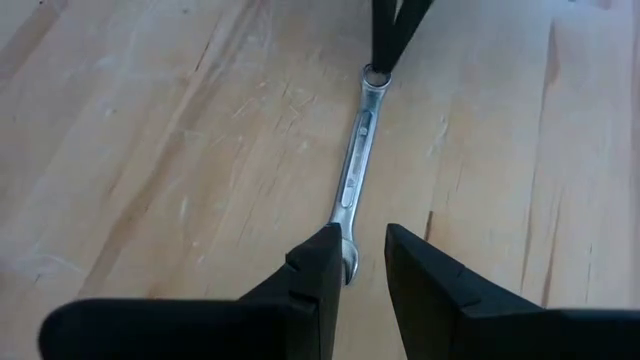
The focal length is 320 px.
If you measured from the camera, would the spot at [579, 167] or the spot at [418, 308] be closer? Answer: spot at [418, 308]
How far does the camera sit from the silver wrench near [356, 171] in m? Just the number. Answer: 0.154
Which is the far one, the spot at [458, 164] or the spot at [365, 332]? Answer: spot at [458, 164]
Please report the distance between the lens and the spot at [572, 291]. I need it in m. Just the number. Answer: 0.140
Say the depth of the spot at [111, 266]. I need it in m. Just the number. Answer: 0.141
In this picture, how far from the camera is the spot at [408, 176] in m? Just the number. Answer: 0.156
